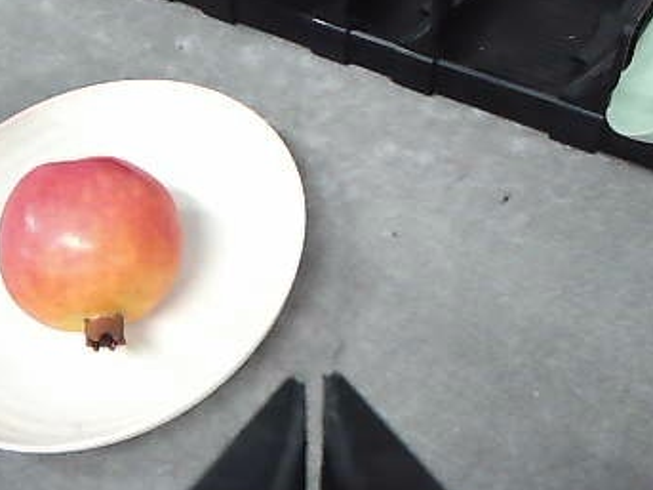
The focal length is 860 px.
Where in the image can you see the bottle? This image doesn't seem to have a bottle in it.
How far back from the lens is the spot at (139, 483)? I'd estimate 14.2 in.
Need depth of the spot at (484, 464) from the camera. I'd say 13.6 in.
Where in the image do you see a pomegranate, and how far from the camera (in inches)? (90, 243), 13.4 in
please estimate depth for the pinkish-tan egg No pinkish-tan egg in view, so I can't say.
